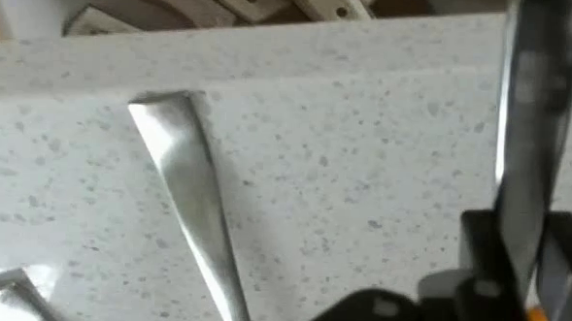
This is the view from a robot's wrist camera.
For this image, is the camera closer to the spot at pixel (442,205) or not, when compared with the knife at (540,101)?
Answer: no
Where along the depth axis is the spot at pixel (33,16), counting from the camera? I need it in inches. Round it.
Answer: 13 inches
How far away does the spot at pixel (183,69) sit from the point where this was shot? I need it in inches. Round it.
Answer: 9 inches
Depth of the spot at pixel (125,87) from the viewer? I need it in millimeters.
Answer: 214 millimeters
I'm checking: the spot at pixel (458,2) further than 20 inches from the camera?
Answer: no
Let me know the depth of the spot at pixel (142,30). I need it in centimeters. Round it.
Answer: 36 centimeters
